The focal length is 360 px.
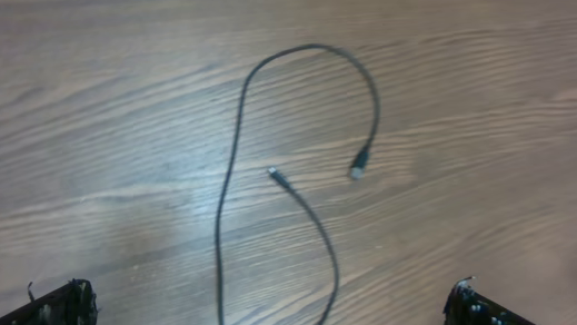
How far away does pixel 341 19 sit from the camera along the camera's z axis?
489 mm

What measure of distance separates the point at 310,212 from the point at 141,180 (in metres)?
0.195

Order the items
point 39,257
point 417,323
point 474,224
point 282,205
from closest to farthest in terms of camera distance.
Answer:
point 39,257, point 282,205, point 417,323, point 474,224

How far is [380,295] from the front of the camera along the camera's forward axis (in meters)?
0.448

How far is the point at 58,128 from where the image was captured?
14.23 inches

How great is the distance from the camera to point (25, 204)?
13.45 inches

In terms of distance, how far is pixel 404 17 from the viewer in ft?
1.716

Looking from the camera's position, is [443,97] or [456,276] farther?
[443,97]

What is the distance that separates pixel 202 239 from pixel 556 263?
20.71 inches

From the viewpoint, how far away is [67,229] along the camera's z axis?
35.0 cm

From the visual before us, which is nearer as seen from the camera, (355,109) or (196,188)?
(196,188)

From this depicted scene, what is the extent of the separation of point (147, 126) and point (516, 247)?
0.529m

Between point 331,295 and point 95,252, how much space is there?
0.876ft

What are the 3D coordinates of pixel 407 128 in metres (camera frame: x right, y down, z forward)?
(0.161, -0.046, 0.497)

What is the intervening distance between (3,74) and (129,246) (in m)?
0.214

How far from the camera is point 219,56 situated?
42.8 cm

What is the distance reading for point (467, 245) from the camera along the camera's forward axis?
1.640ft

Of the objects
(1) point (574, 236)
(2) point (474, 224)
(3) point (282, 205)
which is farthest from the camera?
(1) point (574, 236)

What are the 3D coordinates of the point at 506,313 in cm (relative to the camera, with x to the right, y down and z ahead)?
(4.7, 3.2, 7.7)

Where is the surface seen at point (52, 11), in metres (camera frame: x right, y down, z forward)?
(-0.250, -0.160, 0.377)

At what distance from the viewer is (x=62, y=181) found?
1.165 feet

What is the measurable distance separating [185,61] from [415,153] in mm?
318
